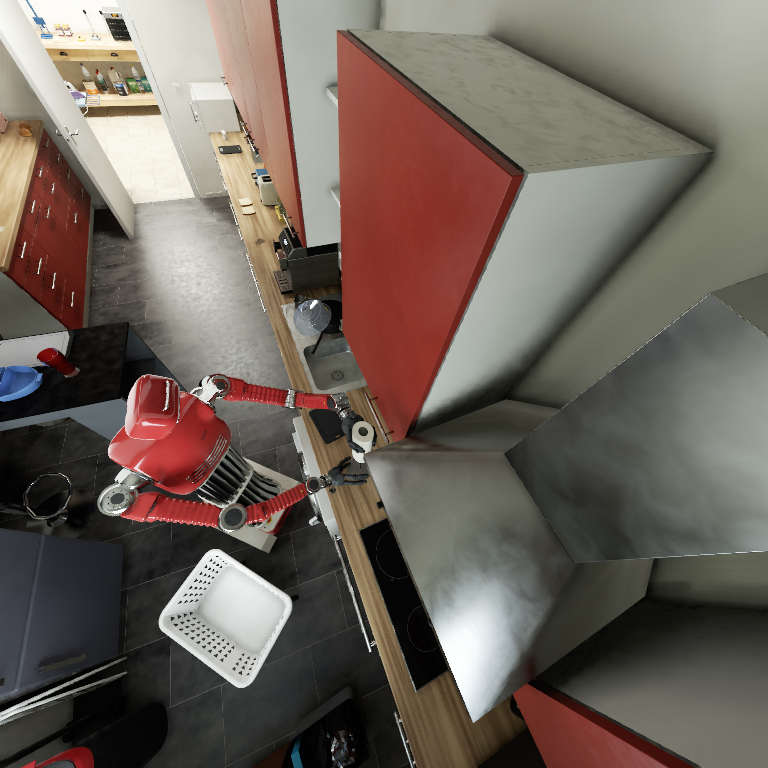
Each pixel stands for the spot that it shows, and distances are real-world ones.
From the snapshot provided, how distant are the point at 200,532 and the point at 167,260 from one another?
3084 mm

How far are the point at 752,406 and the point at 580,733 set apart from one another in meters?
0.622

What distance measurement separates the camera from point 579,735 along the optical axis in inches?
20.66

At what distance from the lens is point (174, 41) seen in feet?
10.149

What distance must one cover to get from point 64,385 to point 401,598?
6.363 ft

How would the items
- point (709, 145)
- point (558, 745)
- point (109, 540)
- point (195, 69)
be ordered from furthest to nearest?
point (195, 69) → point (109, 540) → point (558, 745) → point (709, 145)

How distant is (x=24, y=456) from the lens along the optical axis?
90.02 inches

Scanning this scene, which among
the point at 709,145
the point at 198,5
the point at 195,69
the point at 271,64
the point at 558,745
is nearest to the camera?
the point at 709,145

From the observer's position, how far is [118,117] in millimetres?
5277

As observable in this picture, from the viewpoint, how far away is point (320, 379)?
6.607 feet

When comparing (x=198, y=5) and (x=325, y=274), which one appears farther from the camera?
(x=198, y=5)

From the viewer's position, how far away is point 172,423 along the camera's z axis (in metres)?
0.950

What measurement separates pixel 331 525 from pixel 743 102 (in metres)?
1.825

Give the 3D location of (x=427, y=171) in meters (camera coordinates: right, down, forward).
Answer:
(0.064, -0.315, 0.455)

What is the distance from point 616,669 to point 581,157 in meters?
0.839

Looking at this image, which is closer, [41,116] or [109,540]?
[109,540]

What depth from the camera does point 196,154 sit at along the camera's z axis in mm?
3864

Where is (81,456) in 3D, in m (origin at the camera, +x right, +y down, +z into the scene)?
(-2.294, 0.550, 2.326)

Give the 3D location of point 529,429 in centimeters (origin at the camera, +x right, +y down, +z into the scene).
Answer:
(34.8, 10.9, 73.4)

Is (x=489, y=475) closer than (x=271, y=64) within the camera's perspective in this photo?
Yes

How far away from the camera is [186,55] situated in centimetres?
319.6

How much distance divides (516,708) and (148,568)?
2.209m

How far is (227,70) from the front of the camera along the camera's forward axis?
7.559ft
